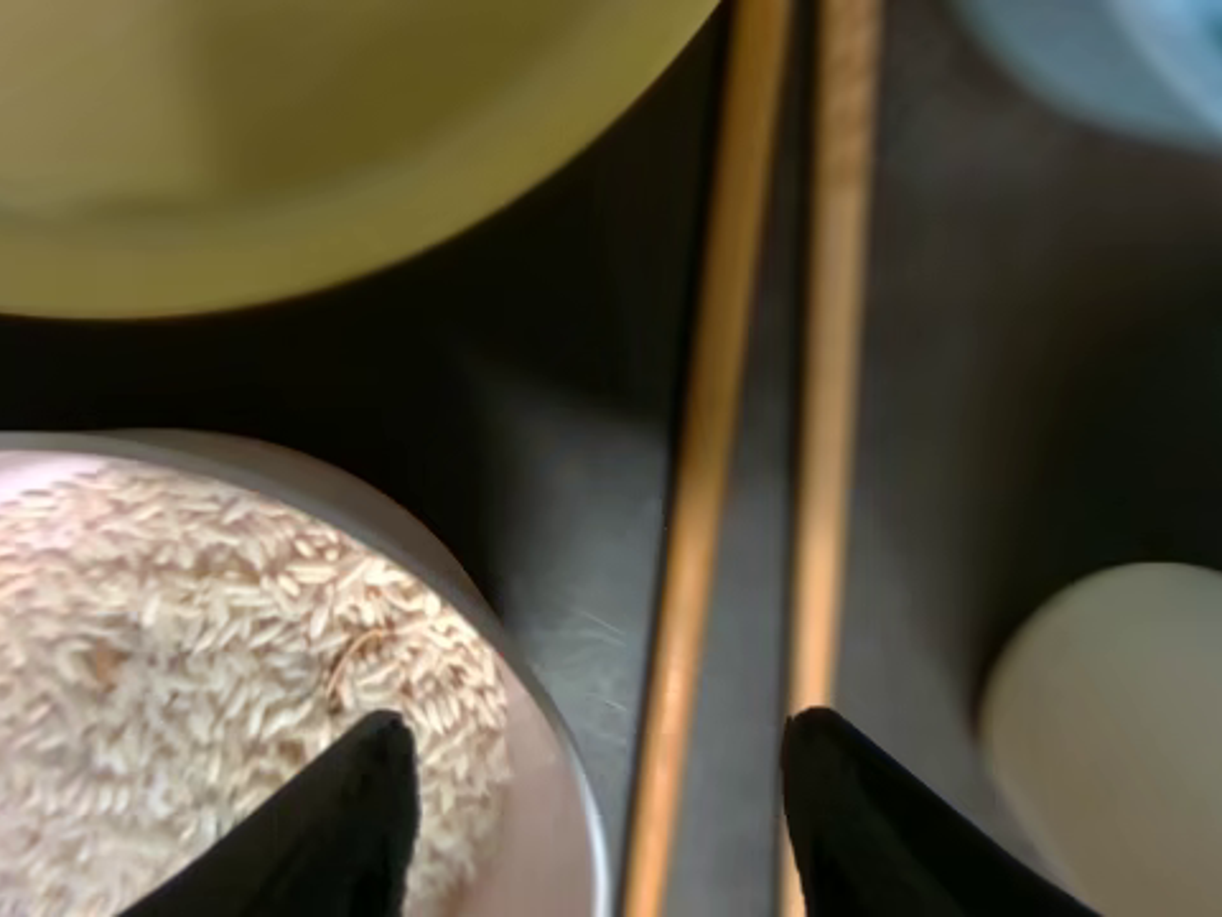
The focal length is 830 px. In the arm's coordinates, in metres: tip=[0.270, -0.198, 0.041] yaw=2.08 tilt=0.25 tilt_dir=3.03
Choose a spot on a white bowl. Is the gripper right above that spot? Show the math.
White bowl: at (538, 742)
Where the gripper would land: (546, 589)
Error right in the picture ≈ -0.002 m
Error up in the picture ≈ -0.020 m
Picture right, in the arm's axes = (cos(yaw), sin(yaw)) = (cos(2.08), sin(2.08)) = (-0.487, 0.873)
Picture up, in the arm's axes = (-sin(yaw), cos(yaw)) = (-0.873, -0.487)
Move = error right × picture right + error up × picture up = -0.002 × (-0.487, 0.873) + (-0.020) × (-0.873, -0.487) = (0.018, 0.008) m
New position = tip + move = (0.270, -0.198) + (0.018, 0.008) = (0.288, -0.190) m
Length of the move = √(0.018² + 0.008²) = 0.01970 m
Lined up (within 0.02 m)? 0.01970 < 0.02, so yes
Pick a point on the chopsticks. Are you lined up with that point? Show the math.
Chopsticks: at (719, 370)
Where the gripper would land: (546, 589)
Error right in the picture ≈ 0.027 m
Error up in the picture ≈ 0.038 m
Picture right, in the arm's axes = (cos(yaw), sin(yaw)) = (cos(2.08), sin(2.08)) = (-0.487, 0.873)
Picture up, in the arm's axes = (-sin(yaw), cos(yaw)) = (-0.873, -0.487)
Move = error right × picture right + error up × picture up = 0.027 × (-0.487, 0.873) + 0.038 × (-0.873, -0.487) = (-0.046, 0.005) m
New position = tip + move = (0.270, -0.198) + (-0.046, 0.005) = (0.224, -0.193) m
Length of the move = √((-0.046)² + 0.005²) = 0.046 m
Lined up (within 0.02 m)? 0.046 ≥ 0.02, so no
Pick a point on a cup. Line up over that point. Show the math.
Cup: at (1197, 742)
Where the gripper would land: (546, 589)
Error right in the picture ≈ 0.085 m
Error up in the picture ≈ -0.007 m
Picture right, in the arm's axes = (cos(yaw), sin(yaw)) = (cos(2.08), sin(2.08)) = (-0.487, 0.873)
Picture up, in the arm's axes = (-sin(yaw), cos(yaw)) = (-0.873, -0.487)
Move = error right × picture right + error up × picture up = 0.085 × (-0.487, 0.873) + (-0.007) × (-0.873, -0.487) = (-0.035, 0.078) m
New position = tip + move = (0.270, -0.198) + (-0.035, 0.078) = (0.235, -0.120) m
Length of the move = √((-0.035)² + 0.078²) = 0.085 m
Lined up already (within 0.02 m)? 0.085 ≥ 0.02, so no
